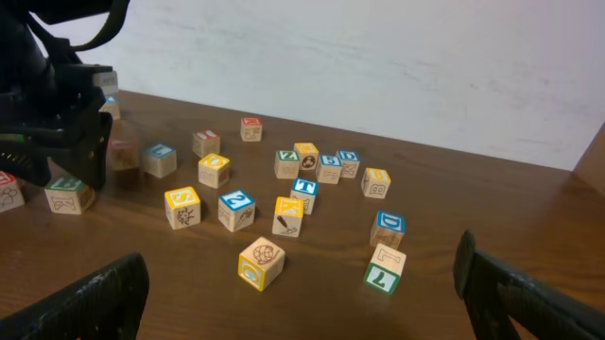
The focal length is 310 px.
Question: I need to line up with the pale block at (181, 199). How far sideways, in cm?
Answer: left: 12.3

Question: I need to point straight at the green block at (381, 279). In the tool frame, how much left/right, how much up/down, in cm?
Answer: right: 7.7, down: 14.7

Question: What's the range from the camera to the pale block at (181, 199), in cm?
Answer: 31.8

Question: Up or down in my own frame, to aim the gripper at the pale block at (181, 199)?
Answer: down

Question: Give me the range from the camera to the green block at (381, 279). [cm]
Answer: 29.4

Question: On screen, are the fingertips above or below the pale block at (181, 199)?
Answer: below

